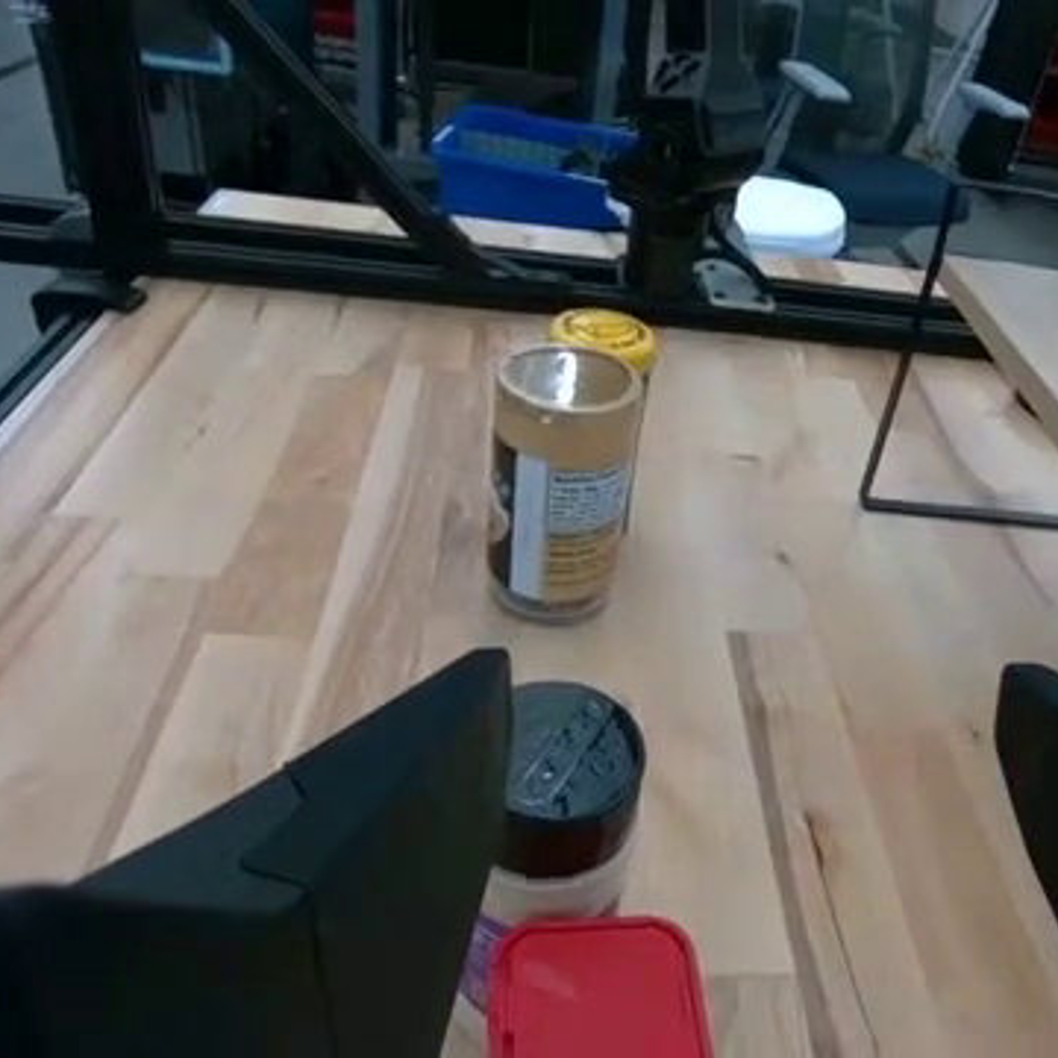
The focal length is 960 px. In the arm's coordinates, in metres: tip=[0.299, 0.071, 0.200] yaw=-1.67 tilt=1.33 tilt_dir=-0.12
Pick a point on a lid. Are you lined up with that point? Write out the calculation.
Lid: at (592, 974)
Where the gripper would land if it went straight down: below the image
Offset right in the image ~ -0.014 m
Offset up in the image ~ 0.043 m
Image right, in the arm's axes = (cos(yaw), sin(yaw)) = (cos(-1.67), sin(-1.67)) = (-0.099, -0.995)
Image up, in the arm's axes = (-sin(yaw), cos(yaw)) = (0.995, -0.099)
Move = offset right * image right + offset up * image up = -0.014 * (-0.099, -0.995) + 0.043 * (0.995, -0.099) = (0.044, 0.010) m
New position = tip + move = (0.299, 0.071) + (0.044, 0.010) = (0.343, 0.081) m
Length of the move = sqrt(0.044**2 + 0.010**2) = 0.045 m
Lined up (within 0.02 m)? 0.045 >= 0.02, so no
